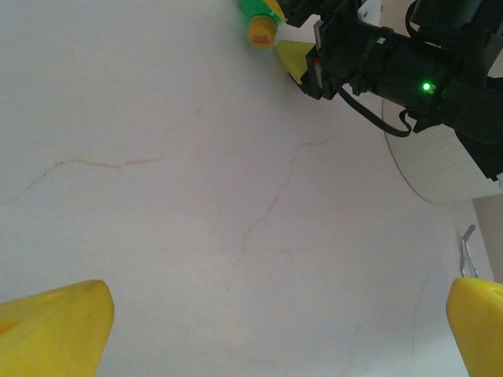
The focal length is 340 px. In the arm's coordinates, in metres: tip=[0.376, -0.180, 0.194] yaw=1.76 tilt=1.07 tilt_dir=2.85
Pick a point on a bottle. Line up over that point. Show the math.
Bottle: at (262, 20)
Spot straight below the gripper: (106, 316)
Error right in the image ≈ 0.087 m
Error up in the image ≈ 0.291 m
Image right, in the arm's axes = (cos(yaw), sin(yaw)) = (cos(1.76), sin(1.76)) = (-0.188, 0.982)
Image up, in the arm's axes = (-sin(yaw), cos(yaw)) = (-0.982, -0.188)
Move = error right × image right + error up × image up = 0.087 × (-0.188, 0.982) + 0.291 × (-0.982, -0.188) = (-0.302, 0.031) m
Goal = tip + move = (0.376, -0.180) + (-0.302, 0.031) = (0.074, -0.149) m
Distance to move = √((-0.302)² + 0.031²) = 0.304 m
Lined up already (within 0.02 m)? 0.304 ≥ 0.02, so no
